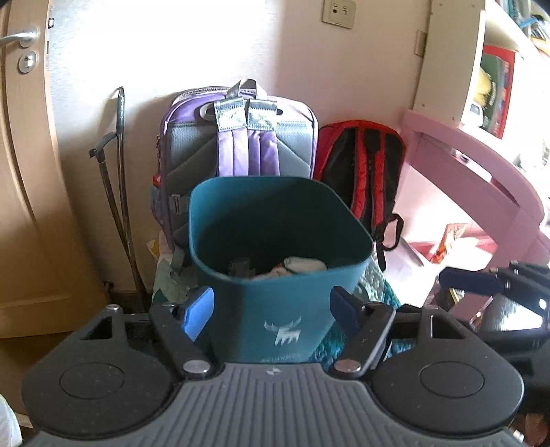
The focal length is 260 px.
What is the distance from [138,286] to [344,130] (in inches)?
28.96

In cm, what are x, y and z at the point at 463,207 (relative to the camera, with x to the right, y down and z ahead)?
(44.4, -4.9, 47.5)

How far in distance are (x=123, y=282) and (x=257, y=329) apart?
73.3cm

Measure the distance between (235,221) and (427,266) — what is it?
0.775 m

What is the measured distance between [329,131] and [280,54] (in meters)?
0.223

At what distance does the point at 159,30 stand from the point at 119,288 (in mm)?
847

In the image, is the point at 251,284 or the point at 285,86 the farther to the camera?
the point at 285,86

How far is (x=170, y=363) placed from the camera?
6.2cm

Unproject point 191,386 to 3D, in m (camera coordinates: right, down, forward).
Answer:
(-0.019, 0.038, 0.051)

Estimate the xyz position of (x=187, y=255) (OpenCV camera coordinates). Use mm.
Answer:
(-186, 59, 540)

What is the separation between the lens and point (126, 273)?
2.558ft

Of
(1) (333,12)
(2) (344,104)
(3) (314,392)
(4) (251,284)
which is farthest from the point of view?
(2) (344,104)

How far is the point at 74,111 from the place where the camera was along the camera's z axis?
45.1 cm

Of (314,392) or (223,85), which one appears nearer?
(314,392)

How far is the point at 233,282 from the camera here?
0.230 metres

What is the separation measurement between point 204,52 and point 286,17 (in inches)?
8.16

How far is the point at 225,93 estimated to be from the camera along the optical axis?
1.222ft

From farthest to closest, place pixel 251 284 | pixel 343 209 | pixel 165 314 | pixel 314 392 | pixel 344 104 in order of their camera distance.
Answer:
pixel 344 104 → pixel 343 209 → pixel 251 284 → pixel 165 314 → pixel 314 392

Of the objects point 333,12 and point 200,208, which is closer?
point 200,208

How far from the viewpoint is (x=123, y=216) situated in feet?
1.944

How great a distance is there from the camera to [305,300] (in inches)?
10.73

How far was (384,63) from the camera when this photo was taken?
1.746ft

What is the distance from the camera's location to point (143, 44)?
0.416 meters
